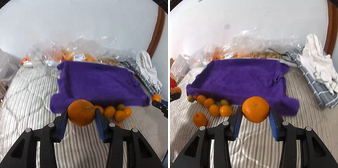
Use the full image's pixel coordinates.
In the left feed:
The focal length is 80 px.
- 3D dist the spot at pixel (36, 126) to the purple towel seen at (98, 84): 0.25m
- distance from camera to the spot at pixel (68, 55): 0.37m
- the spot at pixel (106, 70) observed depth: 0.38m
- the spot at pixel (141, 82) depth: 0.41m
